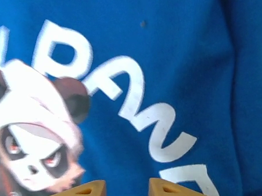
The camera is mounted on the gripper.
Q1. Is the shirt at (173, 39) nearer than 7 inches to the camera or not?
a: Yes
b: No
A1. a: Yes

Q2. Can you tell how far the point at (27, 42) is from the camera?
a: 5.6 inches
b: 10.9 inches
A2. a: 5.6 inches

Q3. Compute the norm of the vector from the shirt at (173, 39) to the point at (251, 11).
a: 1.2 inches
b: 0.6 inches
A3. a: 1.2 inches

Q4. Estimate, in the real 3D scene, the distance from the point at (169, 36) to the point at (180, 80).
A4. 0.8 inches

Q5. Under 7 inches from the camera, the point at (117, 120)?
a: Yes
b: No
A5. a: Yes

